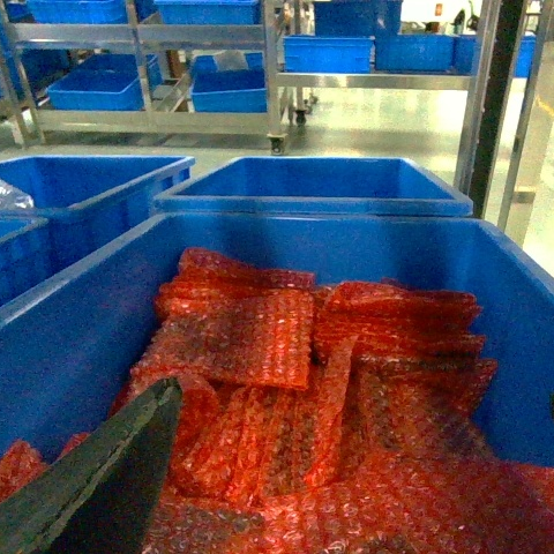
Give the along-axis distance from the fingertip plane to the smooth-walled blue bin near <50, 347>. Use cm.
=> 15.6
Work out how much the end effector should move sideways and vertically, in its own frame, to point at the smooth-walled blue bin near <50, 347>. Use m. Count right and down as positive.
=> -0.185, 0.111
